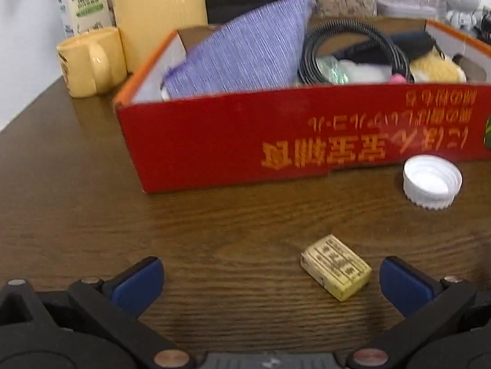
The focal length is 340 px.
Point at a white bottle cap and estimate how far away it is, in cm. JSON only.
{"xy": [433, 182], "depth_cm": 20.2}
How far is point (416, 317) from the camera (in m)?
0.07
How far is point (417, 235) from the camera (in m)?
0.19
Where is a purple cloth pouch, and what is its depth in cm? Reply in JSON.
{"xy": [243, 53], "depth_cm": 22.6}
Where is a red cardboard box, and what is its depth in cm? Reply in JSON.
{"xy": [320, 140], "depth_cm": 21.6}
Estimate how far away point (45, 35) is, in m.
0.62
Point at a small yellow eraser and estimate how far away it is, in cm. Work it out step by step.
Position in the image: (335, 273)
Opposite edges: (319, 284), (351, 249)
Span in the image = √((351 - 319)² + (284 - 249)²) = 47 px
Real span ≈ 2.4 cm
Depth = focal length · real span / span in the image = 340 · 2.4 / 47 = 17.4 cm
